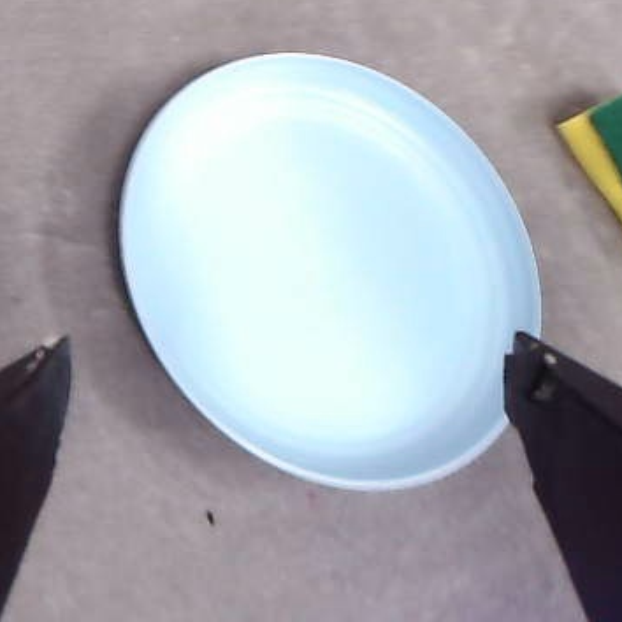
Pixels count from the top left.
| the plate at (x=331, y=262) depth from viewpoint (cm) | 36.7 |
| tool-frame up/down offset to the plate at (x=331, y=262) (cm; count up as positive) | -8.4 |
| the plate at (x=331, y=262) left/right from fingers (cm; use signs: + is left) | -1.8 |
